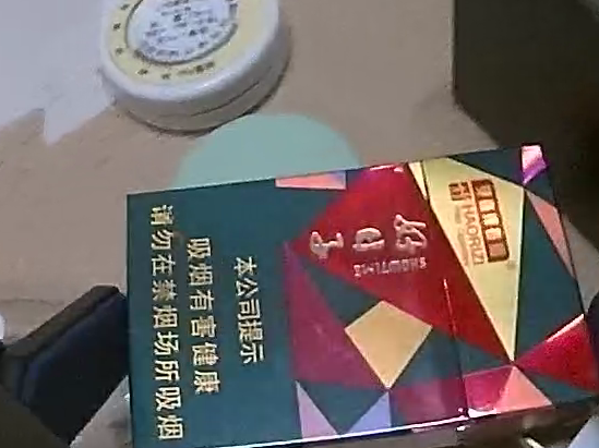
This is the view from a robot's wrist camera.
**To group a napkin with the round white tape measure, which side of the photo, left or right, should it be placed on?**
left

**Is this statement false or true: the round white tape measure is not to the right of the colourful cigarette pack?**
true

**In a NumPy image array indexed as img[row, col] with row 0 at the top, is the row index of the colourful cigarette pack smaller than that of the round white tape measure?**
no

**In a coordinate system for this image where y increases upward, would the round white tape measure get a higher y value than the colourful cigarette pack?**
yes

